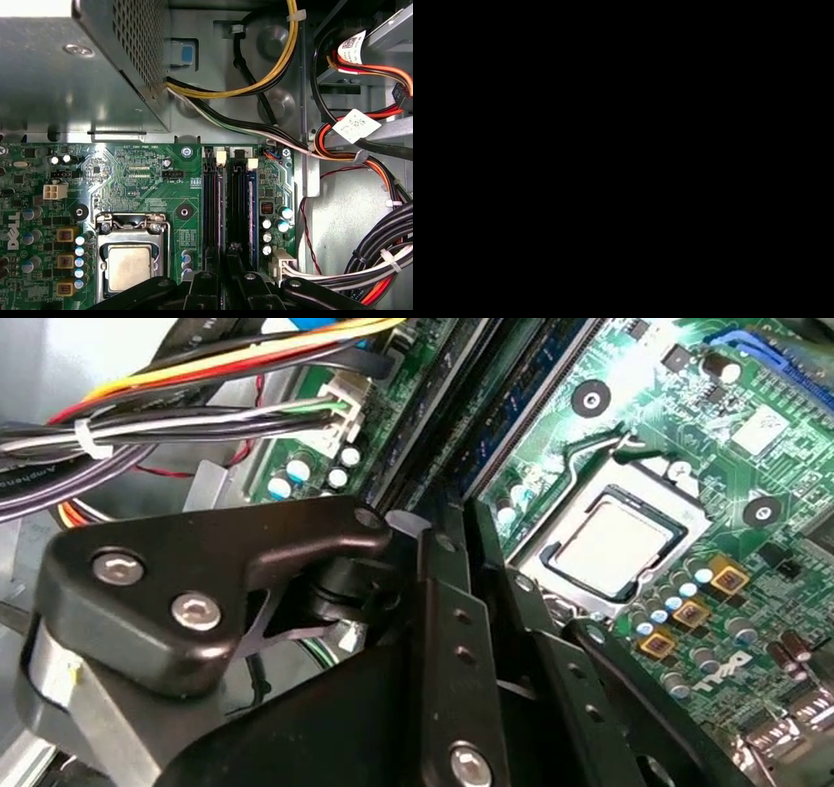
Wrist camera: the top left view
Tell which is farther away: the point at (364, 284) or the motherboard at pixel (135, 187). The motherboard at pixel (135, 187).
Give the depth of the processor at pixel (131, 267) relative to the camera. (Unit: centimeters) It's 17.7 cm away.
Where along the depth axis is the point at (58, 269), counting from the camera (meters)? 0.180 m or so.
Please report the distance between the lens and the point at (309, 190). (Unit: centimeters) Somewhere near 19.4 cm.
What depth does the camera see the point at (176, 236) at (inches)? It's about 7.3 in away.
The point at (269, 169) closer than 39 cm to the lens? yes
